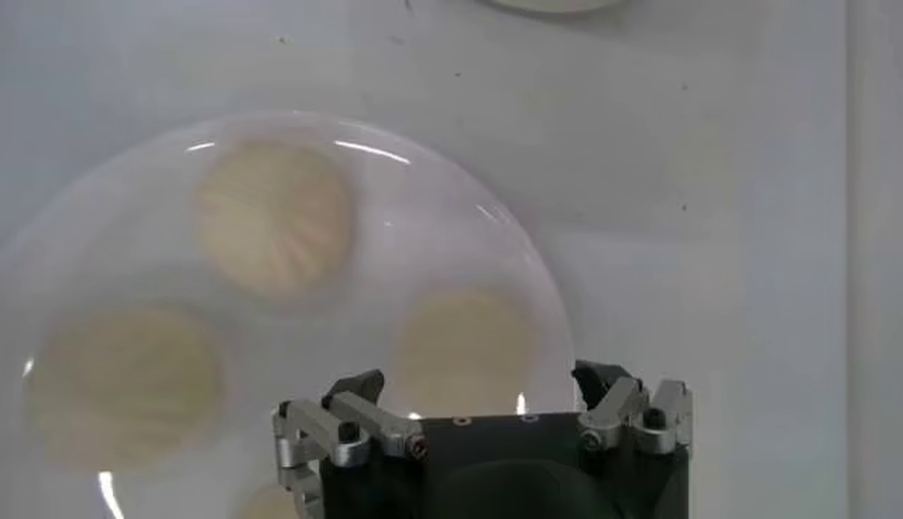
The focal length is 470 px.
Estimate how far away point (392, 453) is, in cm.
14.6
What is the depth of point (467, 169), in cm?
30.8
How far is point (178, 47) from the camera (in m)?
0.271
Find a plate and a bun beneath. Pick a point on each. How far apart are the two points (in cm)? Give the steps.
Plate: pixel (85, 240), depth ≈ 23.3 cm
Bun beneath: pixel (464, 346), depth ≈ 28.9 cm
Offset in the image plane ≈ 20.3 cm
Depth offset = 28.9 - 23.3 = 5.6 cm
Distance = √(offset in the image plane² + depth offset²) = √(20.3² + 5.6²) = 21.1 cm
